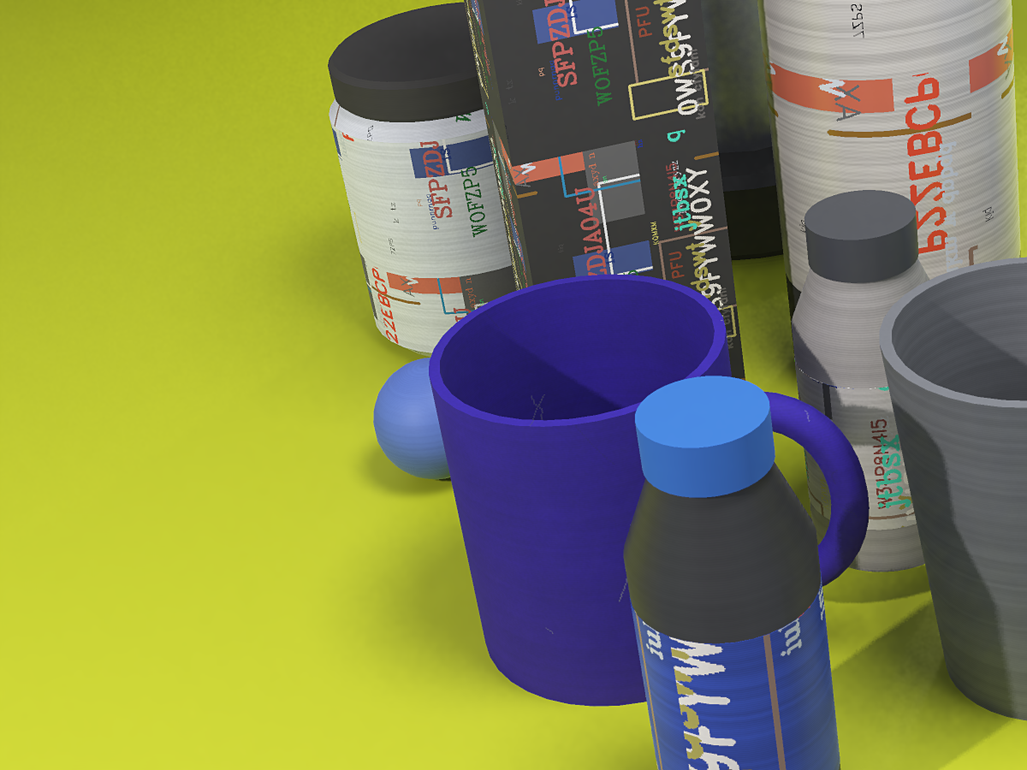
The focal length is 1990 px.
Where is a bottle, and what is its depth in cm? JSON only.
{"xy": [727, 589], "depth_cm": 43.9}
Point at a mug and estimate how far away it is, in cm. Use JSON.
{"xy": [585, 470], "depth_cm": 50.3}
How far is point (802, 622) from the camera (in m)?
0.450
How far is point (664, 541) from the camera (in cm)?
44.3
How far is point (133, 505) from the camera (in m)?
0.672
